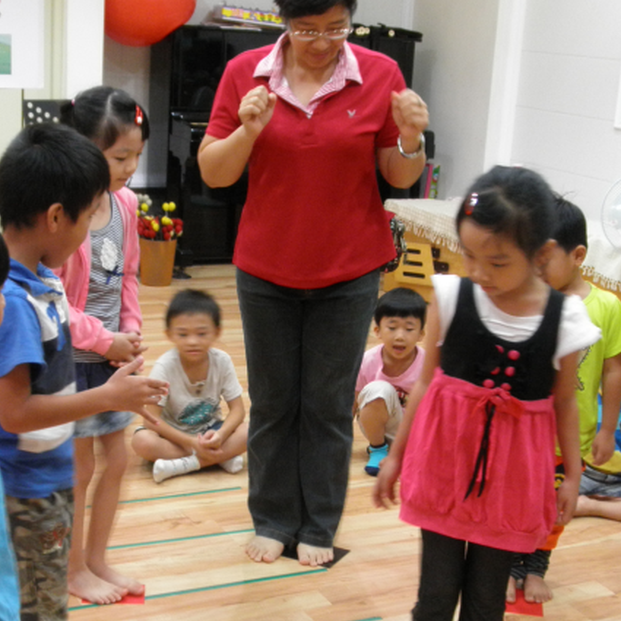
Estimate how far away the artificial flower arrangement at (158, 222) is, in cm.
617.2
